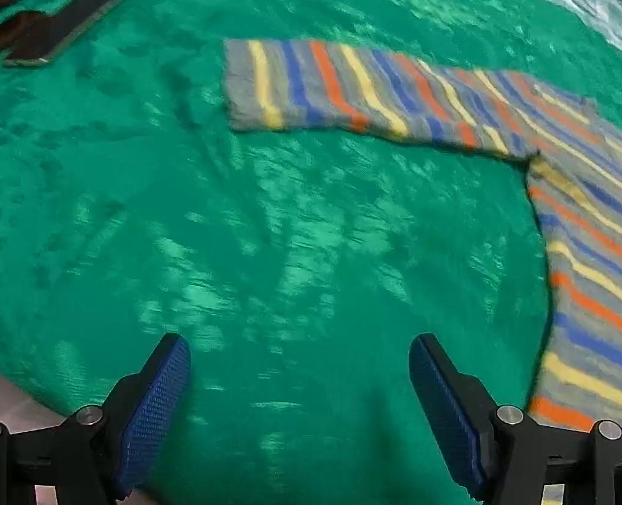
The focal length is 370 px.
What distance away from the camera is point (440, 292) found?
18.9 cm

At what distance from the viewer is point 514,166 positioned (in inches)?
10.12

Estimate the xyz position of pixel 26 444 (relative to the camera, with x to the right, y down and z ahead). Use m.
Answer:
(-0.065, 0.045, 0.059)

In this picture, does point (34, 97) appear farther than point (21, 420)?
Yes

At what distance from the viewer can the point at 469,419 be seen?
7.4 cm

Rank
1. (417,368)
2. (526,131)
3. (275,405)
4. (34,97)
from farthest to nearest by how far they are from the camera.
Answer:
(526,131)
(34,97)
(275,405)
(417,368)

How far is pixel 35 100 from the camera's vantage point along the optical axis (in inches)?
8.15

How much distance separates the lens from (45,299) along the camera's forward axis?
0.447ft

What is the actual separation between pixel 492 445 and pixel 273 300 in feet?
0.390

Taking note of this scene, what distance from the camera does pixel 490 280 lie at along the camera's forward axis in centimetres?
19.8

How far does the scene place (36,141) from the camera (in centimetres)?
18.2

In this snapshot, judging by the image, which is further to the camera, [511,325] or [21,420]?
[511,325]

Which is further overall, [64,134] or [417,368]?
[64,134]

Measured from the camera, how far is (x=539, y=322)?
0.625 ft

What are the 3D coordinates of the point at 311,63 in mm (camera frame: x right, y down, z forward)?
(1, -149, 265)

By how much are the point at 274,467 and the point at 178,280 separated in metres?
0.092

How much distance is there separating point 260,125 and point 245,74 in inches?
2.19

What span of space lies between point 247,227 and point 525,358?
17.0cm

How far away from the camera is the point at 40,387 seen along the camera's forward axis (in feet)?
0.411

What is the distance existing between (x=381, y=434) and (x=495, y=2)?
2.313 ft

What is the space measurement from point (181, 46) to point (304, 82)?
0.113 meters

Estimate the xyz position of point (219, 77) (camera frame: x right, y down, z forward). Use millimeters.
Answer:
(-66, -128, 244)

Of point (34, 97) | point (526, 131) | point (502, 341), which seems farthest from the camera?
point (526, 131)
